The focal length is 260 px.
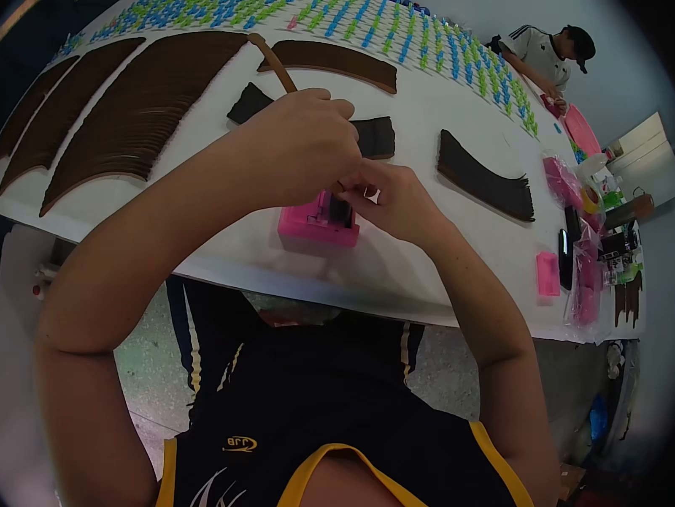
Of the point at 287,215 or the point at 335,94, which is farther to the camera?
the point at 335,94

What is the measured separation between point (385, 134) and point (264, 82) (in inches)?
9.93

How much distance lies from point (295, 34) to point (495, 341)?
75.2cm

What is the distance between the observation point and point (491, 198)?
472 mm

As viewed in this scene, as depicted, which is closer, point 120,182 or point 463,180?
point 120,182

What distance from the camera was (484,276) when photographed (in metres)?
0.289

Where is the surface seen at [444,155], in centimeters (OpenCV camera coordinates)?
(21.8, -19.3, 46.0)

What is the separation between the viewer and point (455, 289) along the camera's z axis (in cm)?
30.8

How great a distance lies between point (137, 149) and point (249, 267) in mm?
294

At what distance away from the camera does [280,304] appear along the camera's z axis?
106.4 centimetres

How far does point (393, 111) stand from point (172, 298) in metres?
0.587

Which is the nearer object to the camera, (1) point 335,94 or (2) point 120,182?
(2) point 120,182

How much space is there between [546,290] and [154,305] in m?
1.328

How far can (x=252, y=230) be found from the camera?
13.65 inches

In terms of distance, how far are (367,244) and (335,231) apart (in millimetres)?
61

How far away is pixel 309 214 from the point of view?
0.343m

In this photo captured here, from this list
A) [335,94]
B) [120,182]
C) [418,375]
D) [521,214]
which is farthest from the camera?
[418,375]

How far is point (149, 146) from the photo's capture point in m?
0.321

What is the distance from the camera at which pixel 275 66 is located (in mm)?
199

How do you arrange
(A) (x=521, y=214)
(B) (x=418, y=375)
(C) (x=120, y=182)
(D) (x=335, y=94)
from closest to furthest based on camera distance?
(C) (x=120, y=182), (D) (x=335, y=94), (A) (x=521, y=214), (B) (x=418, y=375)

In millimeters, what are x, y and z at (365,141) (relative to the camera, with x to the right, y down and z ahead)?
(52, -194, 420)

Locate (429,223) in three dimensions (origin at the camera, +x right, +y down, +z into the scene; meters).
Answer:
(0.106, -0.034, 0.283)

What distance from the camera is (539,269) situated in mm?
469
